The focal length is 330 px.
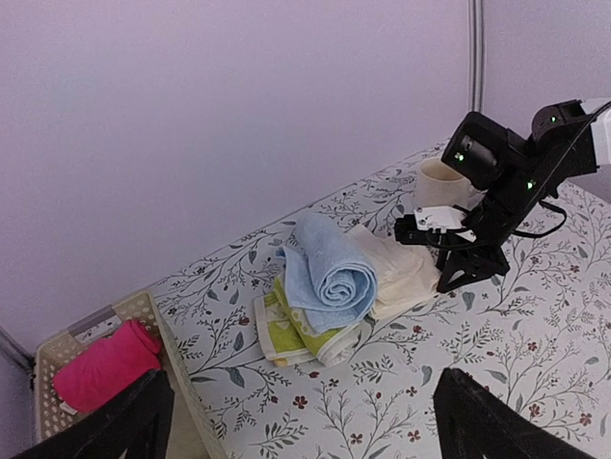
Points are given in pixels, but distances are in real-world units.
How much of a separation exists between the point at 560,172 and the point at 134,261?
60.5 centimetres

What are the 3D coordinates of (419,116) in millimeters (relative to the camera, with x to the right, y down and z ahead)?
(264, -260, 696)

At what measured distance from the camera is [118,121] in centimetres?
38.8

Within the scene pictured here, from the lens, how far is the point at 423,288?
436 millimetres

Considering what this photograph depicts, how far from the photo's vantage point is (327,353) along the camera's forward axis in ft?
1.178

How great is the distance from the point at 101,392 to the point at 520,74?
1.017 m

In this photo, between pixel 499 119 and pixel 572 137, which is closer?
pixel 572 137

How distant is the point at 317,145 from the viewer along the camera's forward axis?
1.935 feet

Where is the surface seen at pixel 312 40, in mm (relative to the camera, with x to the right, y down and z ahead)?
(12, -311, 480)

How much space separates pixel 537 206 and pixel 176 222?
0.664 metres

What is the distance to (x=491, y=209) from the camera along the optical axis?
13.20 inches

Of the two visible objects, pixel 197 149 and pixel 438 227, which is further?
pixel 197 149

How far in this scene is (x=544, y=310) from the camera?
14.48 inches

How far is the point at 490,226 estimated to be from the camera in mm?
340

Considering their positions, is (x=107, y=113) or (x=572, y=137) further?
(x=107, y=113)

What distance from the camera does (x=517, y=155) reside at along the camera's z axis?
29.2 centimetres

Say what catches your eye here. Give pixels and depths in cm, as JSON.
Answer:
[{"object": "light blue towel", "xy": [330, 269], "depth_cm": 36.1}, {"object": "pale yellow-green towel", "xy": [297, 336], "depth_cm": 40.4}, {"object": "hot pink towel", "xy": [98, 364], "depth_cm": 34.2}]

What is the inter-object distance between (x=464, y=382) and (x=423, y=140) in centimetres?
74.9
